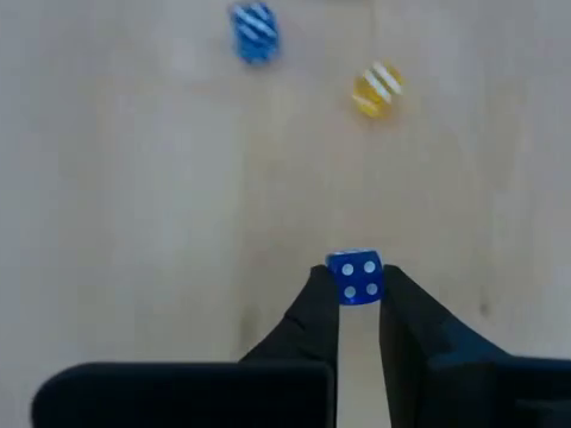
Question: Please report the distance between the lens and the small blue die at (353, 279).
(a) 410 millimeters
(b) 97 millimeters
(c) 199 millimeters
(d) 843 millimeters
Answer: b

